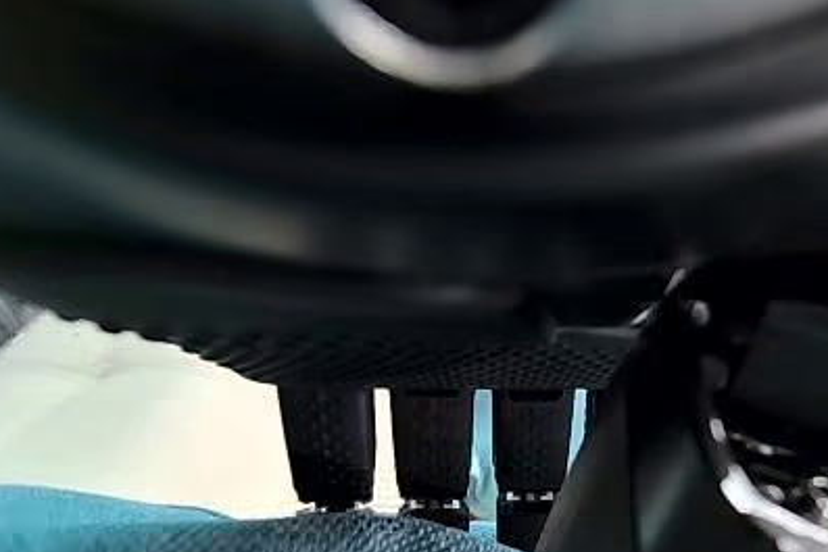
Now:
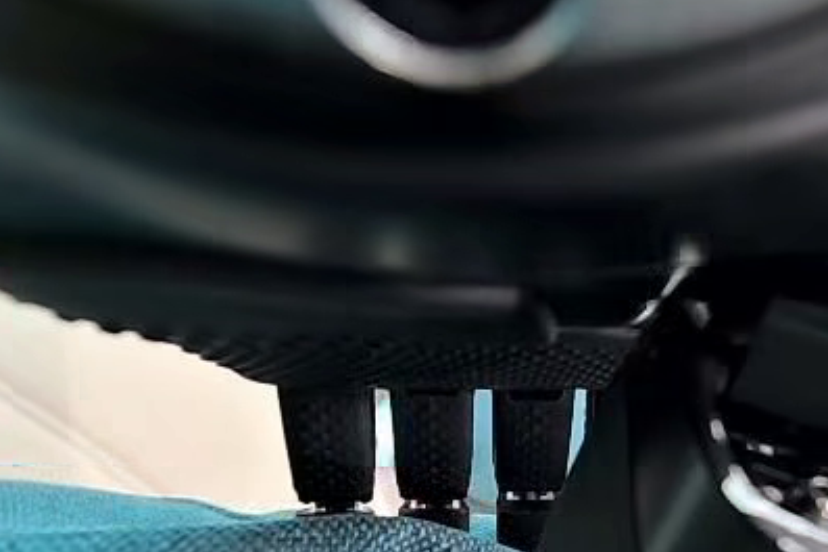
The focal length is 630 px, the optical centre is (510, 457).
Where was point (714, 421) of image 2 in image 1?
on the gripper
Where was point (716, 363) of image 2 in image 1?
on the gripper
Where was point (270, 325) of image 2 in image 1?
on the gripper
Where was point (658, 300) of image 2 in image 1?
on the gripper
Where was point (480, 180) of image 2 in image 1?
on the gripper
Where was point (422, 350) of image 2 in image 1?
on the gripper
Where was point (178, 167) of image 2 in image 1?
on the gripper
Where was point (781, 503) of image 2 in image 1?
on the gripper
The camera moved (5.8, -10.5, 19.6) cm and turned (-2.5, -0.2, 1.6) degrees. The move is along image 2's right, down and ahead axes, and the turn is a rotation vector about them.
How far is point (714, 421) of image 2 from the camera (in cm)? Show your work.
Same point in image 1: it moves with the camera, so can't triangulate
Depth ≈ 6.8 cm
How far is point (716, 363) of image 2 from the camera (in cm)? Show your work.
Same point in image 1: it moves with the camera, so can't triangulate
Depth ≈ 6.9 cm
